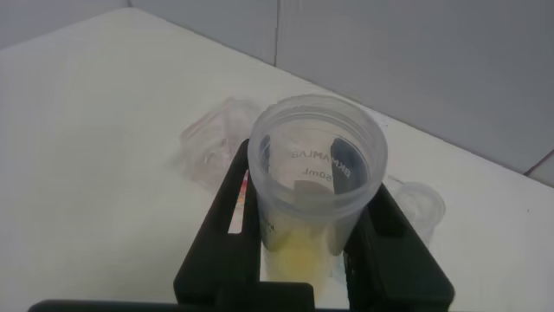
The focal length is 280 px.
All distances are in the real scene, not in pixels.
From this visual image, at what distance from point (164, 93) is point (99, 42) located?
22.6 cm

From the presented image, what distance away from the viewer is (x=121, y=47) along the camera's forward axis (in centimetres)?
53.6

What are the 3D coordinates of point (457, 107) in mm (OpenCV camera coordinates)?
(234, -67, 358)

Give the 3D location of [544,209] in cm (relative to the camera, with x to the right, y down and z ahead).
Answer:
(31.9, 5.9, 32.9)

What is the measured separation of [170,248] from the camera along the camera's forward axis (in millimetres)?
283

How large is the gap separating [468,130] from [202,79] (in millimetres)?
404

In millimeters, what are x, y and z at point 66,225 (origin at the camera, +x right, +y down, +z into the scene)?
(-221, 71, 295)

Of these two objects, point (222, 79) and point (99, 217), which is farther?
point (222, 79)

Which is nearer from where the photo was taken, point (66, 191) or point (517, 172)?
point (66, 191)

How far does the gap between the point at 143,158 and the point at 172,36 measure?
1.067ft

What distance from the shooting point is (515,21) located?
10.91 inches

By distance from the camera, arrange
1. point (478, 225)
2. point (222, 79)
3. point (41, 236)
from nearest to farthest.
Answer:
1. point (41, 236)
2. point (478, 225)
3. point (222, 79)

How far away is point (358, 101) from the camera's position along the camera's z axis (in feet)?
1.438

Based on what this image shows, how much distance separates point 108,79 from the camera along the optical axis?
0.467m

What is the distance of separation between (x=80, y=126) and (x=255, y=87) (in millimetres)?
264

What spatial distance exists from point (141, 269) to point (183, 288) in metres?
0.243

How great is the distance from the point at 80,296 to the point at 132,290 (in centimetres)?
4.4

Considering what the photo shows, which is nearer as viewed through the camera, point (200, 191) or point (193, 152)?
point (200, 191)

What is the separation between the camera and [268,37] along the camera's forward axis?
1.526 feet

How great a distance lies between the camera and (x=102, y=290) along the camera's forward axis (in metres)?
0.254

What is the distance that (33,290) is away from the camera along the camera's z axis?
250 mm

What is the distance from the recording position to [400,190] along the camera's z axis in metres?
0.336

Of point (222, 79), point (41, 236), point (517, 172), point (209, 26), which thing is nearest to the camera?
point (41, 236)
